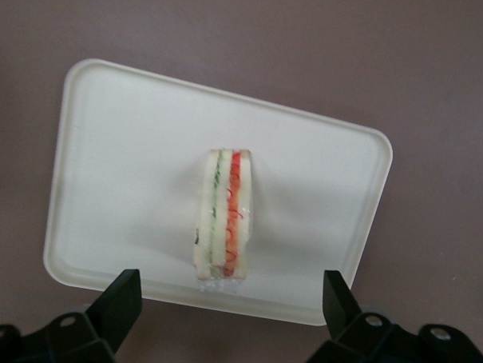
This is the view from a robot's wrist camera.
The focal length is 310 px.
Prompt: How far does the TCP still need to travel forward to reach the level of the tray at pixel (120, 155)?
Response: I'd say 20.2 cm.

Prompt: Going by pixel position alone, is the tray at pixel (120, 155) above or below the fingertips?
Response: The tray at pixel (120, 155) appears above the fingertips in the image.

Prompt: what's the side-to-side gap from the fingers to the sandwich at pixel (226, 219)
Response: About 1.8 cm left, I think.

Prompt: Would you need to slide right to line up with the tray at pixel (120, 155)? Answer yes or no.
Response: No

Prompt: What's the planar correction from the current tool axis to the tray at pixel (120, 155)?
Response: Go 14.5 cm left and 4.2 cm up.

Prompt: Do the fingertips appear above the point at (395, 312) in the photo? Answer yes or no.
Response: Yes.

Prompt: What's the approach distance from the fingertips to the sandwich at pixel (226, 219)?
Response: About 14.7 cm along the axis.

